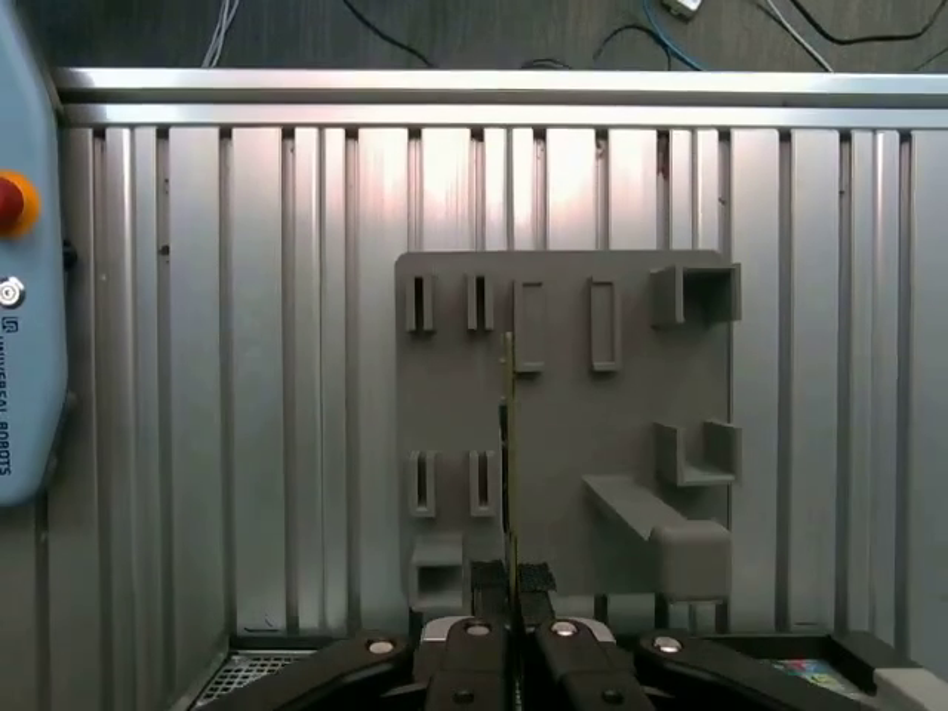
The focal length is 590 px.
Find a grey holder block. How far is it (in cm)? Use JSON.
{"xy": [719, 465], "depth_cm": 34.8}
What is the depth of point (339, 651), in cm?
10.3
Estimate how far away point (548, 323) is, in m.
0.366
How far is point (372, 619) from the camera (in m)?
0.374
